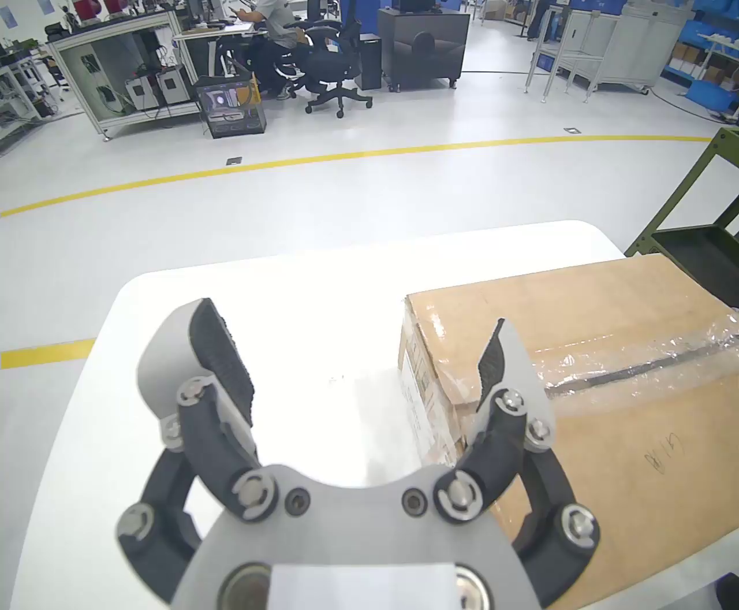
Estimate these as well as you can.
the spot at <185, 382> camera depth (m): 0.08
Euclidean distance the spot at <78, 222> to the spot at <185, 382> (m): 2.43
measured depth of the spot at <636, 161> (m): 1.99
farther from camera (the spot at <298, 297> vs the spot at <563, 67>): spot at <563, 67>
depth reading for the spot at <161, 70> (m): 2.22
